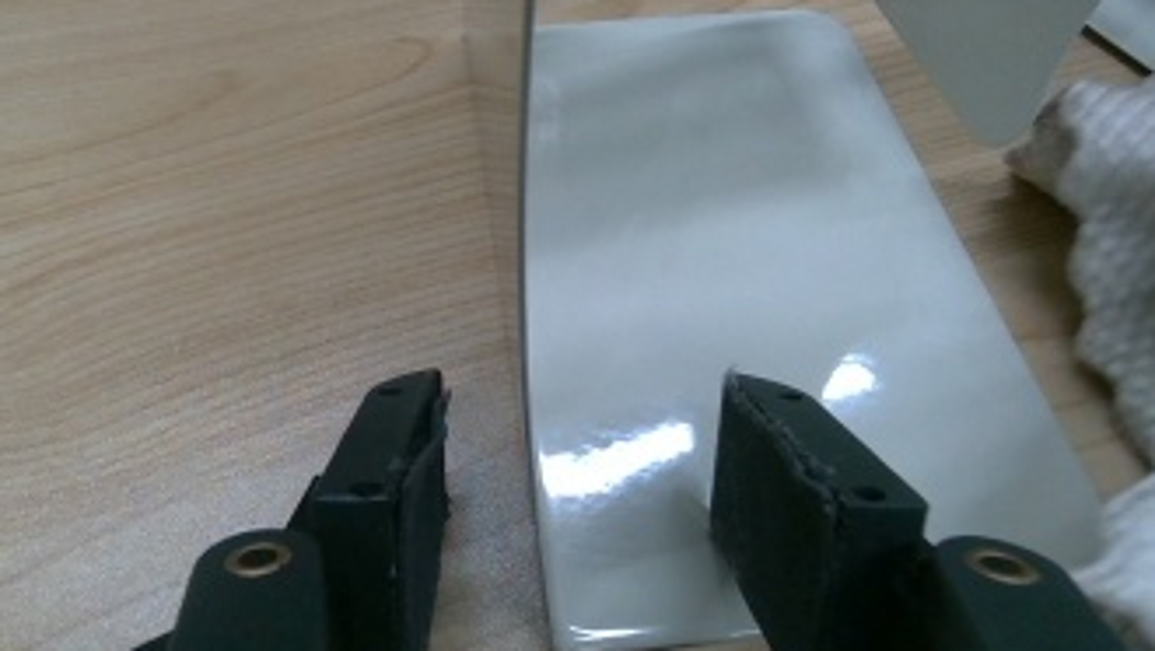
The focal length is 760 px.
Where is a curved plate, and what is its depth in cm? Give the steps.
Pixel: (740, 243)
Edge pixels: (526, 347), (981, 290)
Apparent size = √((981 - 526)² + (347 - 290)²) = 459 px
Actual size ≈ 8.3 cm
Distance = focal length × actual size / apparent size = 760 × 8.3 / 459 = 13.7 cm
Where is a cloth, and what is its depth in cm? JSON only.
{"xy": [1132, 152], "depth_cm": 12.6}
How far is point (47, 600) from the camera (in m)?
0.103
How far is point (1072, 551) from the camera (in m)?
0.105
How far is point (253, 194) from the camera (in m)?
0.143
